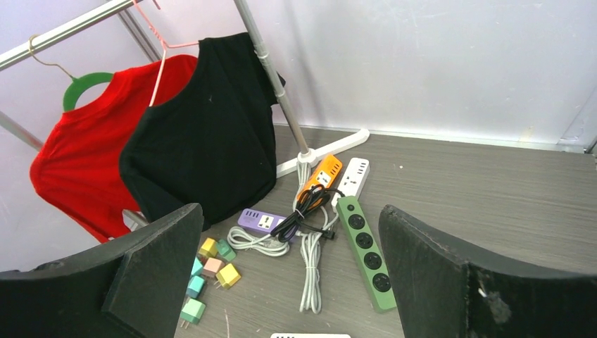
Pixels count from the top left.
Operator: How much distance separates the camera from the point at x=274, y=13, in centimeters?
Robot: 72.5 cm.
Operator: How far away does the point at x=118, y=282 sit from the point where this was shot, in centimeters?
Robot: 8.0 cm.
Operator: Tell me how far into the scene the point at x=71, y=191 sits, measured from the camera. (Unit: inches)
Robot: 24.4 in.
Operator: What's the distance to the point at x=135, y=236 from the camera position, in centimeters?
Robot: 10.0 cm.
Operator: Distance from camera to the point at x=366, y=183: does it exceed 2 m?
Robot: No.
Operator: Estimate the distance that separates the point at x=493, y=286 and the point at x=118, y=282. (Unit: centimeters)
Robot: 9.0 cm.
